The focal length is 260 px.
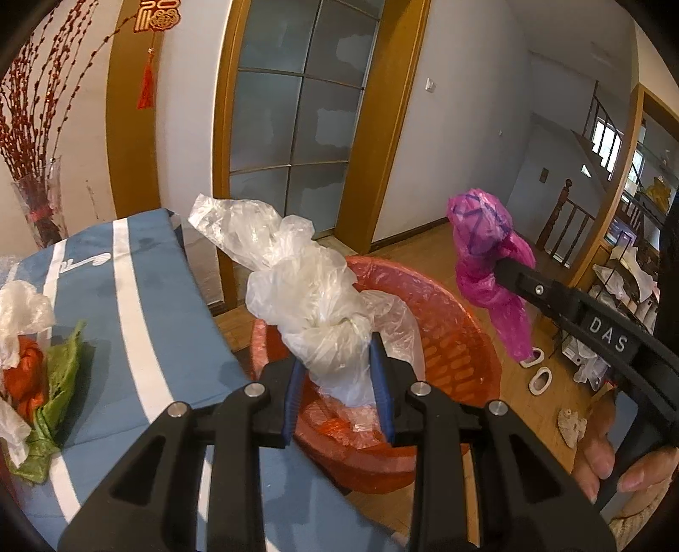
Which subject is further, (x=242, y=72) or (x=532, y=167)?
(x=532, y=167)

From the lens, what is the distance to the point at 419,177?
1.732 meters

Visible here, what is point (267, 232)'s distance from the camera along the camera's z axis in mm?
125

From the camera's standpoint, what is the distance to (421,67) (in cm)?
107.4

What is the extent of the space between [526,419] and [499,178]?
3.680 m

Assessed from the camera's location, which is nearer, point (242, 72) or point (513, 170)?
point (242, 72)

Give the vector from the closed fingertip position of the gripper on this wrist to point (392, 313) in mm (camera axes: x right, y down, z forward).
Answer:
(30, -15, 9)

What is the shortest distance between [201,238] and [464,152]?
227.0 cm

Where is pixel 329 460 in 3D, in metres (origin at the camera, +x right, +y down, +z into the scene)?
(-0.006, 0.138, 0.162)

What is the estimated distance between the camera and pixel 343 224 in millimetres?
1790

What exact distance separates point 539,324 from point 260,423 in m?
2.158

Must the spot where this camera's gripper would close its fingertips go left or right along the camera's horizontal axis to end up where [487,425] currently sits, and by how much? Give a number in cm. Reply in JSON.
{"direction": "right", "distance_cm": 4.4}

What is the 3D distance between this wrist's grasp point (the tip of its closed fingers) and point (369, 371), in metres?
0.023

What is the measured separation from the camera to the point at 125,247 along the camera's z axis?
0.283 metres

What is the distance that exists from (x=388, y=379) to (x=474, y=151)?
9.166 feet

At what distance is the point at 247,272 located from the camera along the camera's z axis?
1410 mm

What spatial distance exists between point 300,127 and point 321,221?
69.1cm

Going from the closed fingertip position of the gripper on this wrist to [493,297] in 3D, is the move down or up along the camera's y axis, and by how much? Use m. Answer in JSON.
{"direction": "up", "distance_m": 0.021}

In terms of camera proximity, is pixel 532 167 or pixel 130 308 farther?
pixel 532 167

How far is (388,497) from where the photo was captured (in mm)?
642

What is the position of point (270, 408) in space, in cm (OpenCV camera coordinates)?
(-2.0, 4.0, 7.1)

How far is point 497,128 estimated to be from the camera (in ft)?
7.508

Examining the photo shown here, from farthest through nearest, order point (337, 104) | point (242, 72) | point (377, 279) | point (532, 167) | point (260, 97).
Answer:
1. point (532, 167)
2. point (337, 104)
3. point (260, 97)
4. point (242, 72)
5. point (377, 279)

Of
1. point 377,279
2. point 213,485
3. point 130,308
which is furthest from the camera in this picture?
point 377,279

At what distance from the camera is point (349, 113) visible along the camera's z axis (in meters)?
1.338

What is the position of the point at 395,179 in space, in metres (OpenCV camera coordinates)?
(0.368, -0.623, 1.549)

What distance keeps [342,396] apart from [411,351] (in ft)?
0.143
